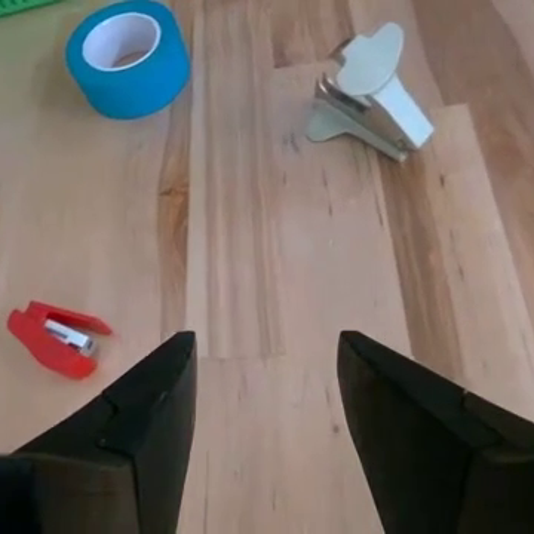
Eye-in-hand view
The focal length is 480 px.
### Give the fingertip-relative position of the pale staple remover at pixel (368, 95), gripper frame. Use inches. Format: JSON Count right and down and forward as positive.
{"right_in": 1.8, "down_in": -2.1, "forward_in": 4.4}

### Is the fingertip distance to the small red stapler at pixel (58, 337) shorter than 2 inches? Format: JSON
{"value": false}

